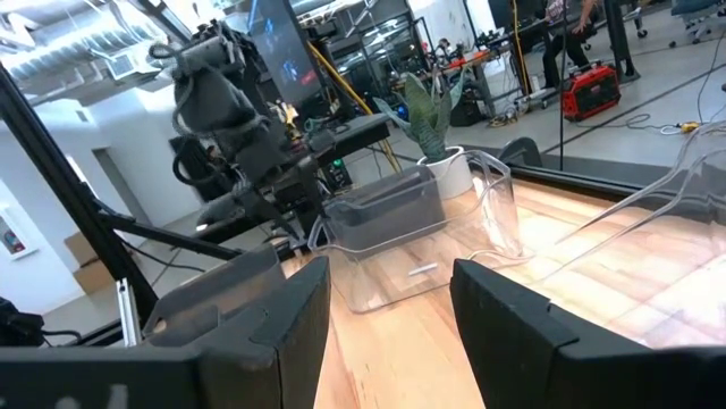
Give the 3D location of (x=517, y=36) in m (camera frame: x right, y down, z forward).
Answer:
(1.577, -1.696, 3.661)

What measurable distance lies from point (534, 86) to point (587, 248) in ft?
13.052

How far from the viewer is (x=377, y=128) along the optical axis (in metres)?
1.058

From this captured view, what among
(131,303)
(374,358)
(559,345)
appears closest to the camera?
(559,345)

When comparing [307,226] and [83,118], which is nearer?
[307,226]

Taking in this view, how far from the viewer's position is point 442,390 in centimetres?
31.7

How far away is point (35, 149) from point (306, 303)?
0.769 m

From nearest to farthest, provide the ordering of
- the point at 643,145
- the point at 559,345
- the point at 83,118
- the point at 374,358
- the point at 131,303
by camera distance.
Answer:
the point at 559,345, the point at 374,358, the point at 131,303, the point at 643,145, the point at 83,118

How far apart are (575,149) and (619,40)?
174.2 centimetres

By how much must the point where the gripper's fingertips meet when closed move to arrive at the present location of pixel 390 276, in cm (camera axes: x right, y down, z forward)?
(3.2, 8.2, 41.5)

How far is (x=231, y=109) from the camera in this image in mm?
401

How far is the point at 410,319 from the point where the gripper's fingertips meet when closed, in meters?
0.335

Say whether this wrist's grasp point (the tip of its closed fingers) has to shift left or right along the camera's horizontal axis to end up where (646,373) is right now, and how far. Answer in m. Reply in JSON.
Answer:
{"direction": "right", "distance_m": 0.024}

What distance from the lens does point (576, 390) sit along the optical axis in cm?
5.5

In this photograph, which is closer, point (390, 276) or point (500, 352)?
point (500, 352)

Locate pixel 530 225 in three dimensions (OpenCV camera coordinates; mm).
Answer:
(235, 27, 507)

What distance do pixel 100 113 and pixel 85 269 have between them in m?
1.953

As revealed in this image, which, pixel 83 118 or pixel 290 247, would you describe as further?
pixel 83 118

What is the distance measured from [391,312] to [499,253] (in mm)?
159

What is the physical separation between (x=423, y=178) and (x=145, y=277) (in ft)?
1.938

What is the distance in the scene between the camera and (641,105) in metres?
2.984

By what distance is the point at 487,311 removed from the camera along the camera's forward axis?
82mm

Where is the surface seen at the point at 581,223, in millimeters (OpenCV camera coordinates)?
(281, 22, 465)

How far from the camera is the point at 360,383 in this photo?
0.363 m

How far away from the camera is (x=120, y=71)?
4.188 meters

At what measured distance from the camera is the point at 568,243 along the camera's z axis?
44.1cm

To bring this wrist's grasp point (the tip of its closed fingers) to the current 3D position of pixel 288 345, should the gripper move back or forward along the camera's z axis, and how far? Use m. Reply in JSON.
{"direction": "back", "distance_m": 0.047}
